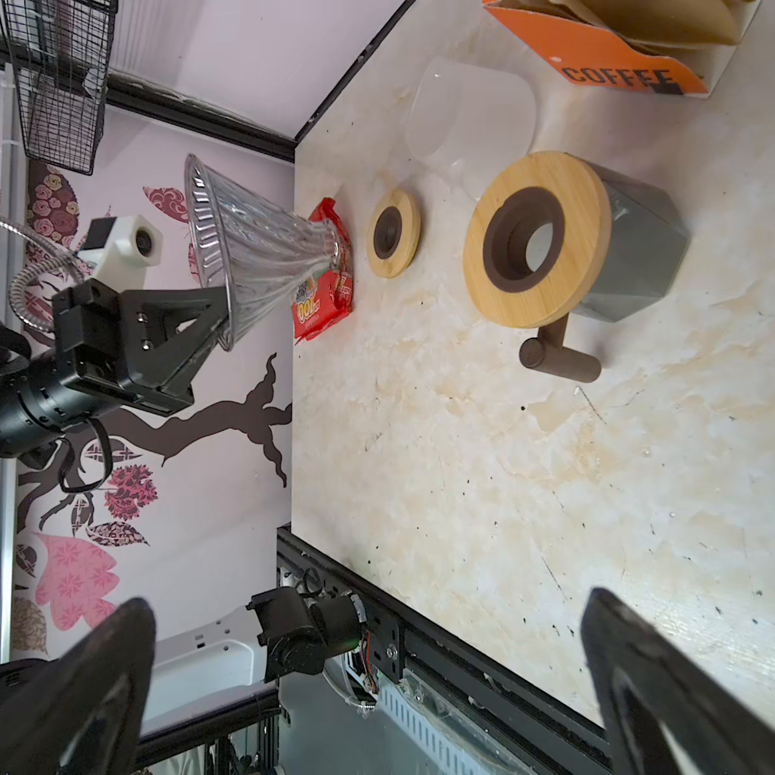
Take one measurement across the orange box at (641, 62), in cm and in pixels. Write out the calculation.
Real span ≈ 13.3 cm
Edges: (517, 37), (719, 78)
Span in pixels = √((719 − 517)² + (78 − 37)²) = 206 px
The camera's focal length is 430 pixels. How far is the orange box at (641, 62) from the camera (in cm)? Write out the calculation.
Distance = focal length × real span ÷ span in pixels = 430 × 13.3 ÷ 206 = 27.8 cm
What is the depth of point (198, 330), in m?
0.296
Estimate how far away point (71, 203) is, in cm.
71.5
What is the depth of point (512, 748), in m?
0.385
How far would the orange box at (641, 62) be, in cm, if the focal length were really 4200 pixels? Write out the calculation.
Distance = focal length × real span ÷ span in pixels = 4200 × 13.3 ÷ 206 = 271.2 cm
